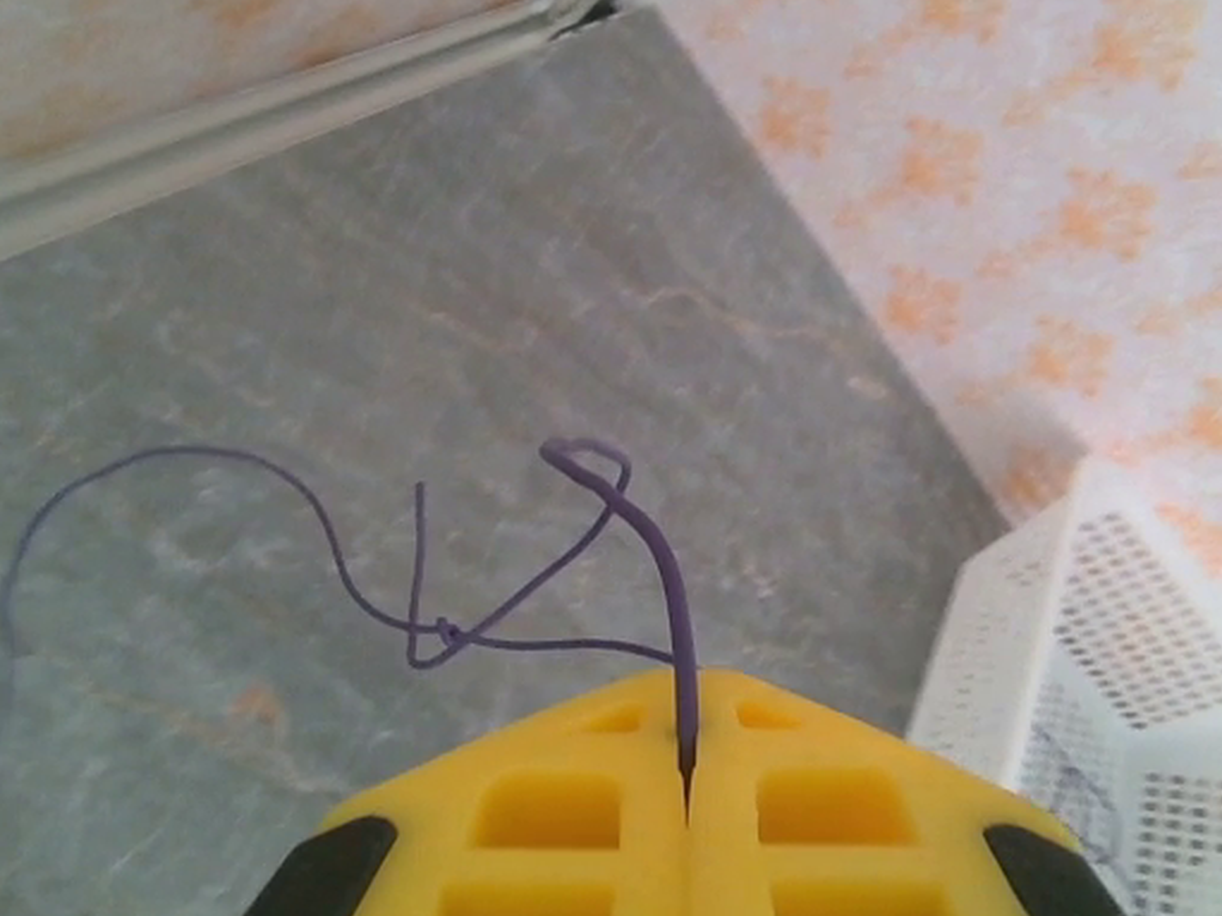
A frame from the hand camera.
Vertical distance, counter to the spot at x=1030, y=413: 56 millimeters
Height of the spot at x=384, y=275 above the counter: 0 millimeters
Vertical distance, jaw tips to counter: 270 millimeters
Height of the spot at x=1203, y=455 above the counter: 134 millimeters
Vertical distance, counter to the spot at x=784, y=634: 0 millimeters
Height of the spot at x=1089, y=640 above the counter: 30 millimeters
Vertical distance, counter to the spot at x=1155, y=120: 206 millimeters
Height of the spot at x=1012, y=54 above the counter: 165 millimeters
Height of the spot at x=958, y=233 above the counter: 82 millimeters
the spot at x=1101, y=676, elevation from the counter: 21 millimeters
